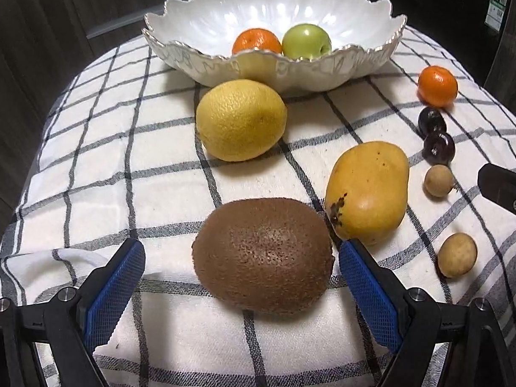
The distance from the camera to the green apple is 8.3 in.
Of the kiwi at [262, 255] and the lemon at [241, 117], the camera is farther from the lemon.
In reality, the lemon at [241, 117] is 2.3 in wide.
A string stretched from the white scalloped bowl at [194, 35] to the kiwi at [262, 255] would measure 11.6 in.
